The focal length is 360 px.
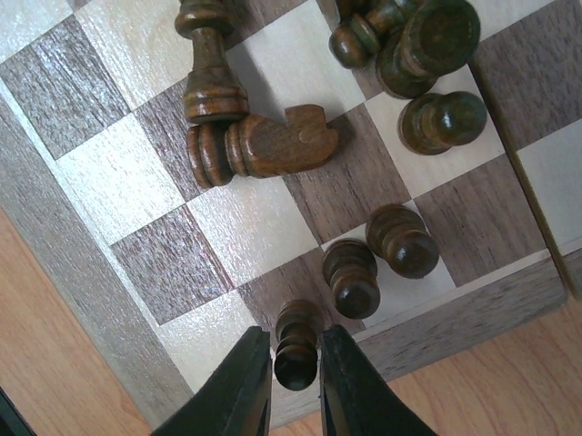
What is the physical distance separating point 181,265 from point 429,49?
0.089 meters

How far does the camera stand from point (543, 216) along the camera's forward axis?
10.0 centimetres

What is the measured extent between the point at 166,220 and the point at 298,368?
0.192 ft

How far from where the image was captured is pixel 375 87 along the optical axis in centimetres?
9.7

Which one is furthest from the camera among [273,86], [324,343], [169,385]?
[169,385]

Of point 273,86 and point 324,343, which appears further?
point 273,86

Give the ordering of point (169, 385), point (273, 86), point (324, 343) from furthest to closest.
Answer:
point (169, 385), point (273, 86), point (324, 343)

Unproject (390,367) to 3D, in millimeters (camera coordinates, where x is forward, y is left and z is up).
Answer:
(113, -32, -48)

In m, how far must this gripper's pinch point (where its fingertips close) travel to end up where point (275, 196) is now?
0.042

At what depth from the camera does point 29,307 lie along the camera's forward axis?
14.7cm

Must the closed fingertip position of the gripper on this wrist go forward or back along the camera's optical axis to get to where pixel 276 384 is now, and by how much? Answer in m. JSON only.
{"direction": "forward", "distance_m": 0.022}

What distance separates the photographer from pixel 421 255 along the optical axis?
0.080 metres

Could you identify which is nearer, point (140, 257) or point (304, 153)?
point (304, 153)

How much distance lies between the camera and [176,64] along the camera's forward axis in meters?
0.100

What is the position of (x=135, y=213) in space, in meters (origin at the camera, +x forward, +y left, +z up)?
(0.110, 0.048, 0.001)

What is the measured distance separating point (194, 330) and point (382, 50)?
100mm

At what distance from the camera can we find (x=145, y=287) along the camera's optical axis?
4.51 inches

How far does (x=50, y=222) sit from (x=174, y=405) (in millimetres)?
74

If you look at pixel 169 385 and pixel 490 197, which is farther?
pixel 169 385

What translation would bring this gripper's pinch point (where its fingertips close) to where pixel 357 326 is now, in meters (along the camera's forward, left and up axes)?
(0.016, -0.020, 0.000)

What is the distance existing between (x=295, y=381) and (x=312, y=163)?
5.4 centimetres

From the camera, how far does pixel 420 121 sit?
82 mm

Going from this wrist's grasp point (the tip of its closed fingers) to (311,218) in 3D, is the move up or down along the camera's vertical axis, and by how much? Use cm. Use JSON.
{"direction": "up", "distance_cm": 3.4}

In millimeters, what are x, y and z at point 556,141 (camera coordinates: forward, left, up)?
(96, -72, 21)

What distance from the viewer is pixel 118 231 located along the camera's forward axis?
11.1 cm

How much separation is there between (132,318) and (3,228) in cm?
7.3

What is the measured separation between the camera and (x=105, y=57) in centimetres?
10.1
